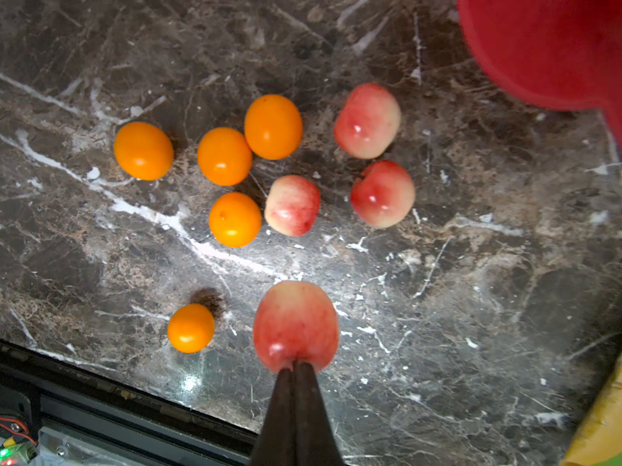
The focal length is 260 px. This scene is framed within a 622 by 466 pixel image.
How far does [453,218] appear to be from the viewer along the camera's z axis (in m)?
0.17

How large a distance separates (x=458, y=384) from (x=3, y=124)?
0.39 metres

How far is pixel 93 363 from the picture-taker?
235 millimetres

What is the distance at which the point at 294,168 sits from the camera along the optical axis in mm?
174

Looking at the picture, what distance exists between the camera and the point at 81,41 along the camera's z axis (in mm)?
164

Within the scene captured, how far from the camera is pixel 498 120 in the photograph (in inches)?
6.24

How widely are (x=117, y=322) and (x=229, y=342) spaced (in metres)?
0.10

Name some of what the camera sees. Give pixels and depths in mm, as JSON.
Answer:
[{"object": "lone orange", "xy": [189, 327], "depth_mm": 182}]

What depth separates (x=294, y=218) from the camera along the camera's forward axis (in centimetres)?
14.9

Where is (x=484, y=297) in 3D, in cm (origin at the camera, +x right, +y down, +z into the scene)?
(11.8, 4.1, 18.7)

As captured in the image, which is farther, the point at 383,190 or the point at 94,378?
the point at 94,378

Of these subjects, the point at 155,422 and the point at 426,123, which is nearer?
the point at 426,123

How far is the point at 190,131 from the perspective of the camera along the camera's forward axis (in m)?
0.17

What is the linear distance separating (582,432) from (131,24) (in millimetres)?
394

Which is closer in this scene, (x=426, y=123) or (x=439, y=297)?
(x=426, y=123)

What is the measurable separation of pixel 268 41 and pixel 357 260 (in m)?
0.14

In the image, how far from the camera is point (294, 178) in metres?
0.15

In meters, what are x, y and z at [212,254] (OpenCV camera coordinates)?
(-0.076, 0.015, 0.196)
